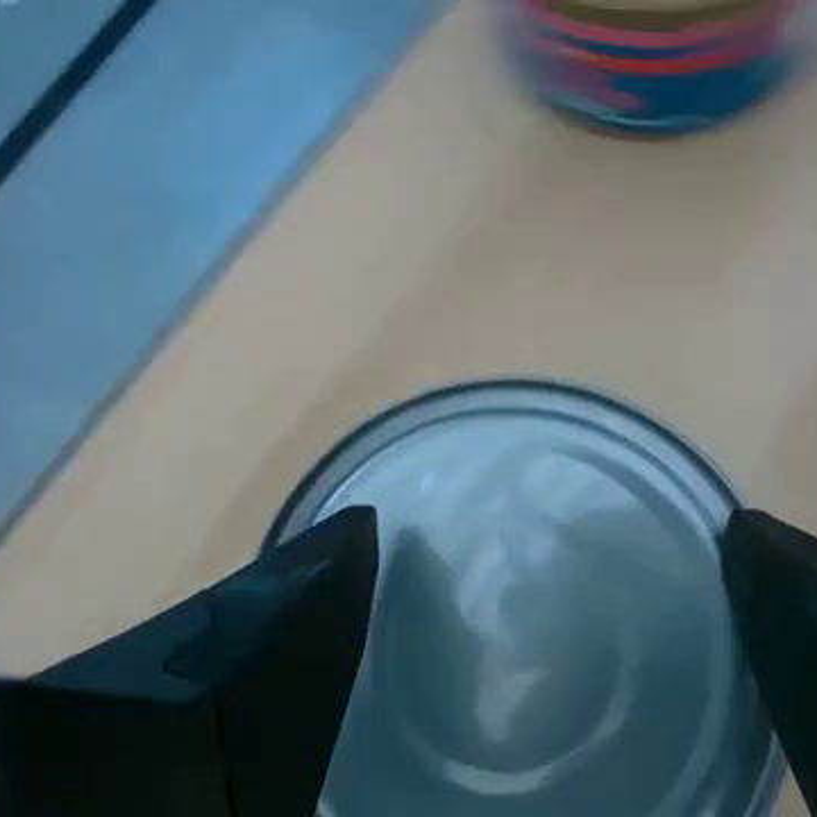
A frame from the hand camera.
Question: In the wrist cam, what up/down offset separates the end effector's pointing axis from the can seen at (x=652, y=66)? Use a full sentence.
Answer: In the eye-in-hand camera, the up/down gap between the gripper's aim and the can seen at (x=652, y=66) is 71 millimeters up.

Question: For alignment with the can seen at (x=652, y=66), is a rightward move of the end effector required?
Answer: Yes

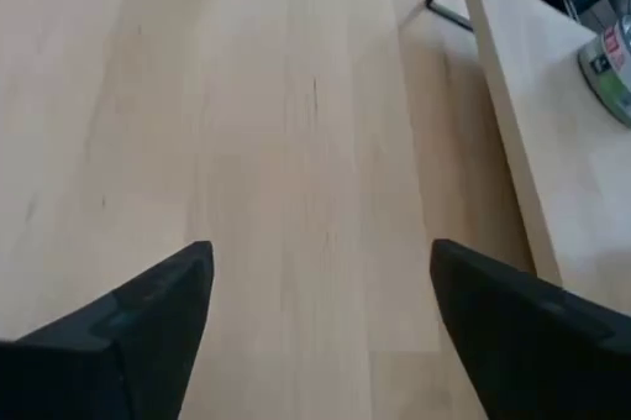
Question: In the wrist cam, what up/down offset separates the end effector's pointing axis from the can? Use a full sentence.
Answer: In the eye-in-hand camera, the up/down gap between the gripper's aim and the can is 47 millimeters up.

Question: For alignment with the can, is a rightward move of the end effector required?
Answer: Yes

